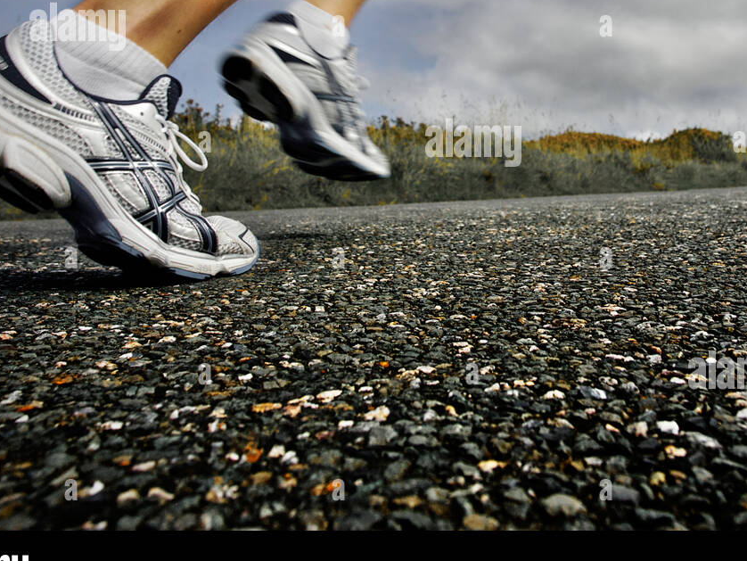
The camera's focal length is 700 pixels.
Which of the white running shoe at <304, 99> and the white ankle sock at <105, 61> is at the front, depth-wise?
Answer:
The white ankle sock
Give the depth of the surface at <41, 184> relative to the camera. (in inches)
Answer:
23.4 in
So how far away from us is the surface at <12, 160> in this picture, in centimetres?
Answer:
58.4 cm
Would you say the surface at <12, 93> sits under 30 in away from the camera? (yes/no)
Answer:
Yes
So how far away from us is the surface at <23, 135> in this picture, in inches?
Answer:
23.4 in
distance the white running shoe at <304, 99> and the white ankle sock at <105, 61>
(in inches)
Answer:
7.3 in
